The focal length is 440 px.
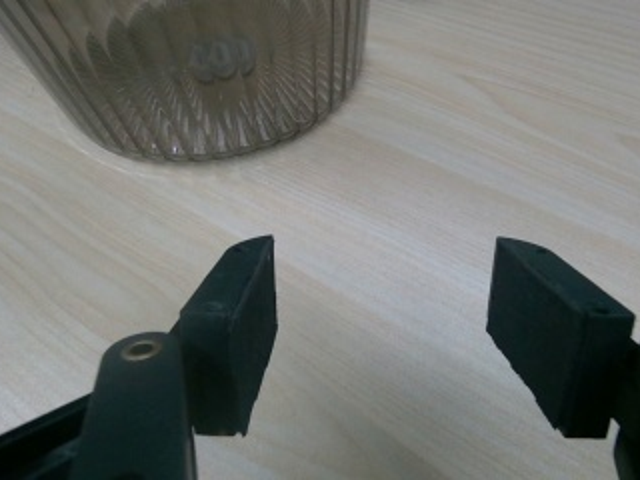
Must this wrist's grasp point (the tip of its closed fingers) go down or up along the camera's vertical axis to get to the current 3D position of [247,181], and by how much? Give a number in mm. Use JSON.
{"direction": "up", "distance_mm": 34}

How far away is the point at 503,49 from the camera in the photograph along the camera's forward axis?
0.827ft

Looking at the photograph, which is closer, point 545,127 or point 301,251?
point 301,251

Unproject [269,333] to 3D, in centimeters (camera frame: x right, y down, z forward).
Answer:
(-1.1, 2.0, 9.4)

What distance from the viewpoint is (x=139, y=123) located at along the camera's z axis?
19.0cm

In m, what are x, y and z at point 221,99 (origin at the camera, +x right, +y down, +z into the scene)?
(-0.042, -0.060, 0.186)

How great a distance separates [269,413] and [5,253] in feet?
0.433

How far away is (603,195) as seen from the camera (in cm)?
18.8

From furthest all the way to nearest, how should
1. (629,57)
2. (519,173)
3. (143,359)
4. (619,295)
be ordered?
(629,57)
(519,173)
(619,295)
(143,359)

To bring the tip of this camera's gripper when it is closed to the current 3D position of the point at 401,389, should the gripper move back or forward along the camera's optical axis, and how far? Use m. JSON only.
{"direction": "forward", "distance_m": 0.035}

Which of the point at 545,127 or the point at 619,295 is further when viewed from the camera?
the point at 545,127

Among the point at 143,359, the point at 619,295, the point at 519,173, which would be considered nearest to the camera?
the point at 143,359

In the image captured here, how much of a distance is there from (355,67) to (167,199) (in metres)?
0.116

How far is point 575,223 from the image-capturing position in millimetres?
180

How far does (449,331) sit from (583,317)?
0.093m

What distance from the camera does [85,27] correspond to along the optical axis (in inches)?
6.32

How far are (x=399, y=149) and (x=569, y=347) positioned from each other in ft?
0.503

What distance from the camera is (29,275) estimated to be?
0.591 feet

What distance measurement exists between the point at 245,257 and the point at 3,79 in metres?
0.250

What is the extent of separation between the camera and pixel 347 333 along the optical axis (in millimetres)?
159

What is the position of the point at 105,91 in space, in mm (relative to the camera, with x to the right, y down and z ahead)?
(-86, -60, 180)

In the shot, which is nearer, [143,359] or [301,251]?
[143,359]

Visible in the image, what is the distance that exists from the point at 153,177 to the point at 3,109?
0.342ft

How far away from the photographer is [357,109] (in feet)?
0.746

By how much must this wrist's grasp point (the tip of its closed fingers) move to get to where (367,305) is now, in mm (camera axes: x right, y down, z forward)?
(3, 18, 53)

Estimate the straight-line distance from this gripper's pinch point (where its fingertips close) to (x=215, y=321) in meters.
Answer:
0.053

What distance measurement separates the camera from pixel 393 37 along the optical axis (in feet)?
0.864
